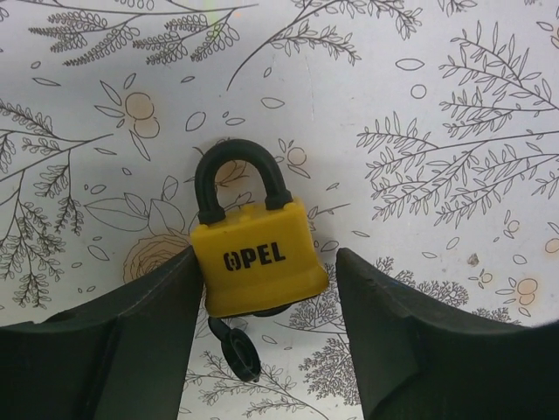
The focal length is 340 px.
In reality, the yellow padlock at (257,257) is 4 cm wide.
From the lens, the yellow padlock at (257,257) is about 12 cm away.
